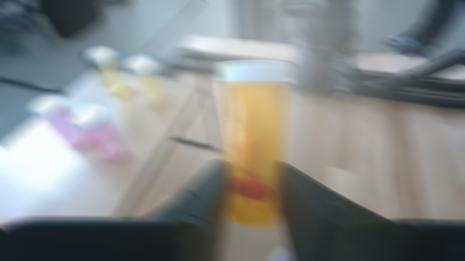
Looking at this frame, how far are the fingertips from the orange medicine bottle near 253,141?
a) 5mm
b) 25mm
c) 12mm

b

